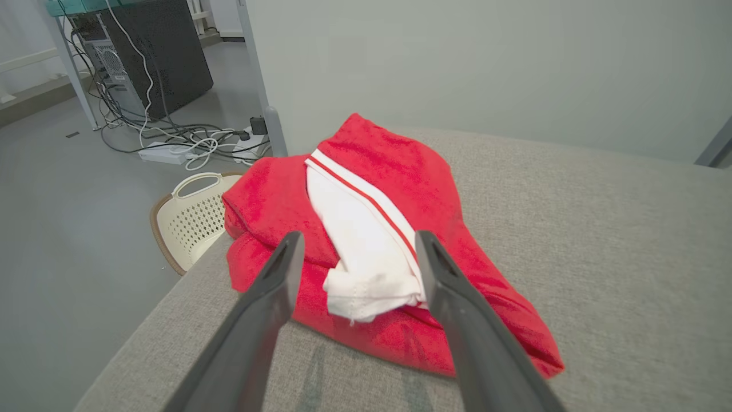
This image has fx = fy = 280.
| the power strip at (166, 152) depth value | 104.8 centimeters. |
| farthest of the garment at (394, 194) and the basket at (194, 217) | The basket. |
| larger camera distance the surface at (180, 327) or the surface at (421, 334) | The surface at (180, 327). |
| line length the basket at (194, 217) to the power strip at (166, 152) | 57.8 centimeters. |
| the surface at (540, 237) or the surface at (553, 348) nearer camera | The surface at (553, 348). |
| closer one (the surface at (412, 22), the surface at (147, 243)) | The surface at (412, 22). |
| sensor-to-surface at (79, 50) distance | 110.6 centimeters. |
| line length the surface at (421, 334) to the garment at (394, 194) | 9.4 centimeters. |
